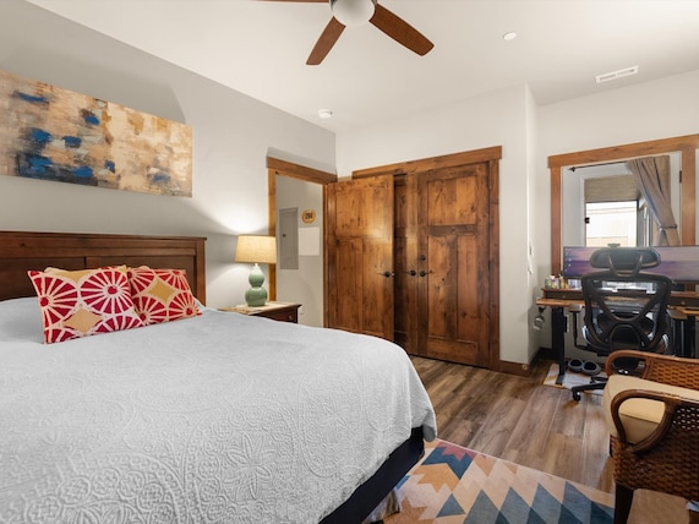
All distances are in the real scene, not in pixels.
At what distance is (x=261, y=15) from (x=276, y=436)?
2.54 metres

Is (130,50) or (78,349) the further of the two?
(130,50)

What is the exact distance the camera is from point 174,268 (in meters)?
2.82

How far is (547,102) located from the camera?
12.1ft

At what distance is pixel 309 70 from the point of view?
119 inches

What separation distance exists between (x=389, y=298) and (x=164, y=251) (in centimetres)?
235

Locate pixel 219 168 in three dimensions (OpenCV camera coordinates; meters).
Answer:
(-1.20, -0.86, 3.26)

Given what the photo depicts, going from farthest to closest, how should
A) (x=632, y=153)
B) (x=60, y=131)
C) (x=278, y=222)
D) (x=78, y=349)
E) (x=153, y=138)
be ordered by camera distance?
(x=278, y=222) > (x=632, y=153) > (x=153, y=138) > (x=60, y=131) > (x=78, y=349)

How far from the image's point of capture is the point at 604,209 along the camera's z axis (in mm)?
3526

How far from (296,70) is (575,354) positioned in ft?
12.7

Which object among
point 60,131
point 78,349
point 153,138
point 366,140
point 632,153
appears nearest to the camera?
point 78,349

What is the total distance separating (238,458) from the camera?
86 cm

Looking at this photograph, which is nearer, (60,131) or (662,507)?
(662,507)

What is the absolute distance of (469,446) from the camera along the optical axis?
212 cm

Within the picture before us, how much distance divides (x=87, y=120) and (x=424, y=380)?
3299mm

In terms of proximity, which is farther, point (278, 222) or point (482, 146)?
point (278, 222)

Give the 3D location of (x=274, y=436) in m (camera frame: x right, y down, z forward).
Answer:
(-0.20, 0.47, 0.95)

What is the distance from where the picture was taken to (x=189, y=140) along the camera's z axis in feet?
9.69

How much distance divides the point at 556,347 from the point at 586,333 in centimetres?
111

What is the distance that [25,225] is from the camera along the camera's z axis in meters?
2.17

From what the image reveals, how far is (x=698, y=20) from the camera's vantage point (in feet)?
7.89

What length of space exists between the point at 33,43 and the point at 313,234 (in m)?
3.39

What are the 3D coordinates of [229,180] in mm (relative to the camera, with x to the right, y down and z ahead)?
(-1133, -769, 3340)
